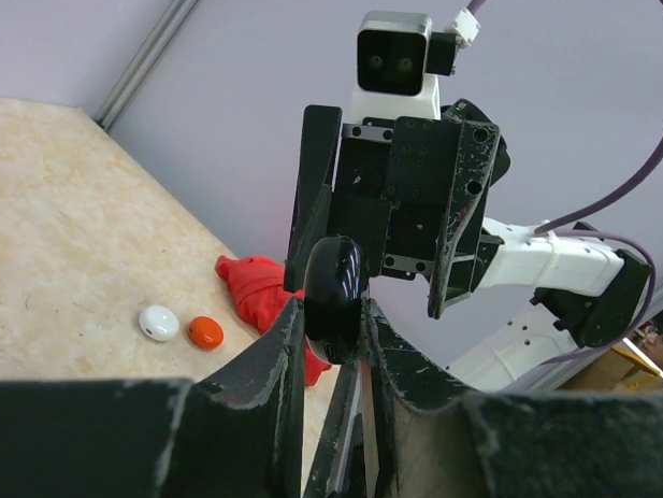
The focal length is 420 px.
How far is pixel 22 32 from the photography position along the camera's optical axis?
0.60m

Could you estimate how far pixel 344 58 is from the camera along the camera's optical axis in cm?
77.9

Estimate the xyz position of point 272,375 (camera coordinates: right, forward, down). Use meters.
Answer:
(-0.011, 0.081, 0.025)

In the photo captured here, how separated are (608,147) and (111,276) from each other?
2.685ft

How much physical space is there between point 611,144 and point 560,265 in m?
0.45

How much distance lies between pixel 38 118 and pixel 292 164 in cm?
43.2

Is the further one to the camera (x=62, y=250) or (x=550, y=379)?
(x=550, y=379)

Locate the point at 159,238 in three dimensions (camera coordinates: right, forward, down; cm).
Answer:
(-27.6, 67.2, -1.7)

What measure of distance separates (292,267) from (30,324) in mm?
346

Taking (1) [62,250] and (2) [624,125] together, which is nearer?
(1) [62,250]

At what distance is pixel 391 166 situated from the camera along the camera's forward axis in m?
0.26

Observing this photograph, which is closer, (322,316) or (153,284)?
(322,316)

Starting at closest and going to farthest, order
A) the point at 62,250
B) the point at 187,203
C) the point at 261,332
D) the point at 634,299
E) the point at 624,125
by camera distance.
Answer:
the point at 634,299 → the point at 62,250 → the point at 261,332 → the point at 624,125 → the point at 187,203

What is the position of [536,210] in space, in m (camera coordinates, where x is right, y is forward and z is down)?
(0.379, 0.771, -0.071)

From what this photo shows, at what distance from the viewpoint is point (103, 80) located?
0.80m

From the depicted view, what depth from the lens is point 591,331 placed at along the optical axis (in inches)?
18.70

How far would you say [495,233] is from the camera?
0.40 meters

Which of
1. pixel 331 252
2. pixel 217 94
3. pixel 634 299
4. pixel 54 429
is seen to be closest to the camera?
pixel 54 429

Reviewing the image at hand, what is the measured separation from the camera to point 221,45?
2.653 ft

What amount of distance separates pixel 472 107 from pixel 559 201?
53.1 cm

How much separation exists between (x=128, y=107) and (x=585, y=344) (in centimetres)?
90.6

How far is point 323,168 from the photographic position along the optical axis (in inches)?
9.37

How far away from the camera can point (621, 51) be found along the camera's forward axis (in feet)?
2.27
